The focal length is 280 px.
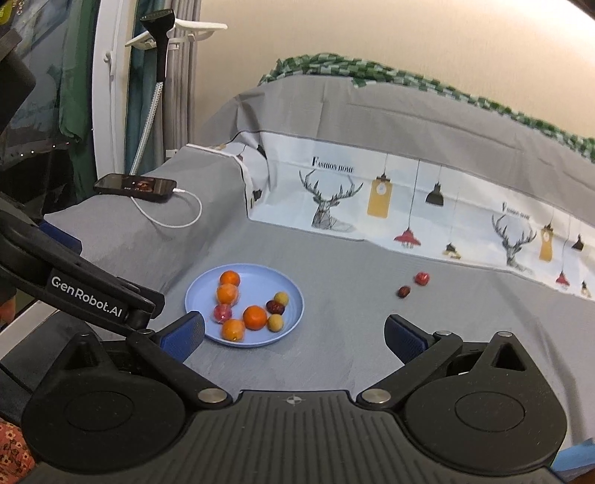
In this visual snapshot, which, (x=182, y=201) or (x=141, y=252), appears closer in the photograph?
(x=141, y=252)

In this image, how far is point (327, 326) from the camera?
450mm

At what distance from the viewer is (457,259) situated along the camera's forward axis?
669mm

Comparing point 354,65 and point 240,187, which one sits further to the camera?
point 354,65

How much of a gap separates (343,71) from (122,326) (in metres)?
0.91

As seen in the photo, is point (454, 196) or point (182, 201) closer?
point (182, 201)

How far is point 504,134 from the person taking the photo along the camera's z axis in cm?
62.5

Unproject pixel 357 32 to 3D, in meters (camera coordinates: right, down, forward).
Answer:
(0.218, -0.766, 0.747)

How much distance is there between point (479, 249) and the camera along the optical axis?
0.69 m

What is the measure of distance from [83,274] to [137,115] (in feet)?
3.46

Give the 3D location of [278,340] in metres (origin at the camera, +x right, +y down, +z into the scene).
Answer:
(-0.026, 0.132, 0.392)

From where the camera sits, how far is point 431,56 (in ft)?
2.32

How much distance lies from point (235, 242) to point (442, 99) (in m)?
0.74

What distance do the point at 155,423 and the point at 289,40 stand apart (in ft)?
3.71

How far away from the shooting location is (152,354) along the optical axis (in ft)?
0.24

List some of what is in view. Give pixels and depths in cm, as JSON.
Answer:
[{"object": "red fruit", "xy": [421, 278], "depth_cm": 56.3}, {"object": "phone", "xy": [135, 187], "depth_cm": 43.8}, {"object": "dark date", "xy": [404, 291], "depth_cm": 52.9}, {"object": "blue plate", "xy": [293, 294], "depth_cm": 48.2}, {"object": "clothes steamer pole", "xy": [161, 62], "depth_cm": 67.3}]

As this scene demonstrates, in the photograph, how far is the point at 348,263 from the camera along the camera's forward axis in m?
0.62

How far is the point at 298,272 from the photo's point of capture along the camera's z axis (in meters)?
0.57
